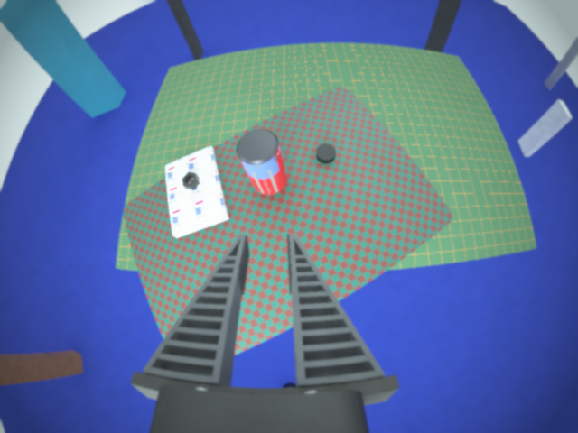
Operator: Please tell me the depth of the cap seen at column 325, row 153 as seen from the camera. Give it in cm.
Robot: 45.7cm
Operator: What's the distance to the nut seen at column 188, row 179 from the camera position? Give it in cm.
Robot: 46.7cm
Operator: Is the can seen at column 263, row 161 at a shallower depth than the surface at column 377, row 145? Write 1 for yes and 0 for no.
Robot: 1
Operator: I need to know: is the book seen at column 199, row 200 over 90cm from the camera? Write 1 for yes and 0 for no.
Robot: 0
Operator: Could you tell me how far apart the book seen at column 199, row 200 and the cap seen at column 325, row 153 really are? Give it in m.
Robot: 0.263m
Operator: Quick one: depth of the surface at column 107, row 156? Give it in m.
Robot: 1.519m
